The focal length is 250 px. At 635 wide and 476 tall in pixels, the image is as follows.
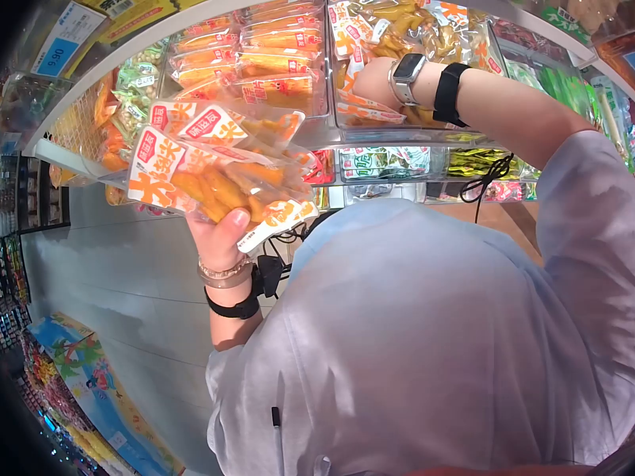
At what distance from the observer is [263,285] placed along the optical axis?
314 mm

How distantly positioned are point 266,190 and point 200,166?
0.178 ft

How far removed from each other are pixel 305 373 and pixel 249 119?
0.207m

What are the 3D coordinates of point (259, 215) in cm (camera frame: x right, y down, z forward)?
(-4.5, -1.7, 18.6)

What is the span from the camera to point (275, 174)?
0.582 feet

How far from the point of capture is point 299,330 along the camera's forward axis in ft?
0.659

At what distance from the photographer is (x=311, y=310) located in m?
0.203

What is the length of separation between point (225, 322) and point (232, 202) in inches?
7.86

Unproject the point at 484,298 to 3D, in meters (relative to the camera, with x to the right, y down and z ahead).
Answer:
(0.108, 0.043, 0.130)

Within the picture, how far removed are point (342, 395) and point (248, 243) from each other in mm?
150

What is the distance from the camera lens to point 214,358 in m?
0.291

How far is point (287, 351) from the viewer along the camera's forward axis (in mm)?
199

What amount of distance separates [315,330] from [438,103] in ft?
0.789

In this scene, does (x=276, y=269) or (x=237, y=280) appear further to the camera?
(x=276, y=269)

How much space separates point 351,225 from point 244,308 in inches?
7.06

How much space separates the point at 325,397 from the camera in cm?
15.8

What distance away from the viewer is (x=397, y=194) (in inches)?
35.48

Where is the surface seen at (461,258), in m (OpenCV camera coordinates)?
(0.113, 0.018, 0.170)

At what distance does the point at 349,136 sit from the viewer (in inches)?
14.38
